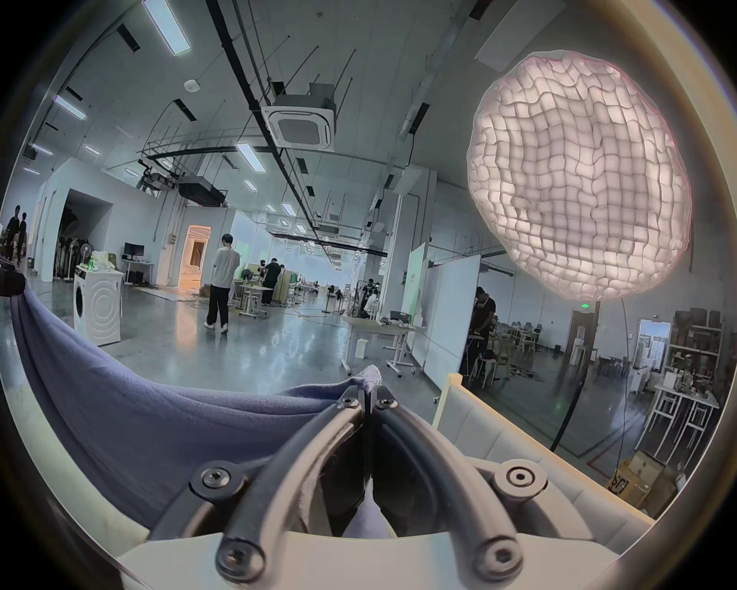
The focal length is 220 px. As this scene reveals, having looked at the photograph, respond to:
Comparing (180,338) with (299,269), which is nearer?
(180,338)

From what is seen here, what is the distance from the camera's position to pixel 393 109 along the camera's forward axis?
11.099 ft

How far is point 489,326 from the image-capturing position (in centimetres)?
345.4

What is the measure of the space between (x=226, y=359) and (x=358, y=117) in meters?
5.275

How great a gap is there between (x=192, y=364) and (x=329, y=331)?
3362mm

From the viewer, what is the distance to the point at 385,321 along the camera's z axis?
3.189 meters

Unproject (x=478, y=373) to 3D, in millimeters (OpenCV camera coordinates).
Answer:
(1915, 1369, 3332)

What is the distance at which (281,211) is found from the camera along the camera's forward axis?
22.823 ft

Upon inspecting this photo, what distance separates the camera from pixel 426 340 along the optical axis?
3.452m

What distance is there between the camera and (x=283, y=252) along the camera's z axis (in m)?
6.798

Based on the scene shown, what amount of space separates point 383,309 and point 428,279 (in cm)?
212.5

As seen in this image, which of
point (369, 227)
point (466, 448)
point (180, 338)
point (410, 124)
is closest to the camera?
point (466, 448)

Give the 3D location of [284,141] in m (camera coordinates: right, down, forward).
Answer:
(-1.350, -2.451, 2.753)

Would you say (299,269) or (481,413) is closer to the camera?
(481,413)

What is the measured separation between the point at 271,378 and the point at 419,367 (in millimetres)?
2479

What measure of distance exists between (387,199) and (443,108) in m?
3.619

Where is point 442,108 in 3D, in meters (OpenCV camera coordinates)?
(1.462, -3.732, 3.134)

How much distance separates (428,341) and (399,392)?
45.16 inches

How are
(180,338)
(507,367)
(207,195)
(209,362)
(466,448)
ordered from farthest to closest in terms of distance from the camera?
(207,195) > (507,367) > (180,338) > (209,362) > (466,448)

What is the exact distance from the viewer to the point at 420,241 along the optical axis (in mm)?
5862

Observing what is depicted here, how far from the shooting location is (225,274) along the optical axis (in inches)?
125.01

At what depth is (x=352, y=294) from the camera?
6.913 meters

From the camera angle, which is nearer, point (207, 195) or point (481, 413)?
point (481, 413)
